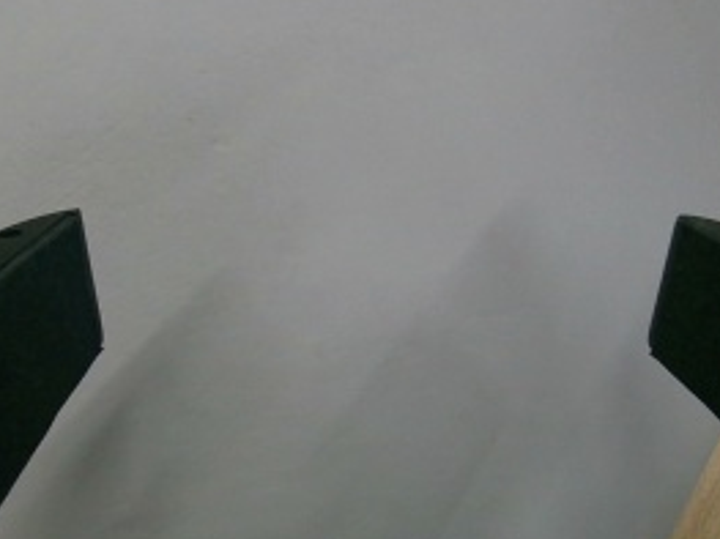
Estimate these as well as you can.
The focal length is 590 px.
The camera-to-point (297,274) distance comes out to 12.4 cm.
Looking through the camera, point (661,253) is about 13.7 cm away.
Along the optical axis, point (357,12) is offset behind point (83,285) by 6.8 cm.
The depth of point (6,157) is 12.6 cm.
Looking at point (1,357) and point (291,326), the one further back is point (291,326).
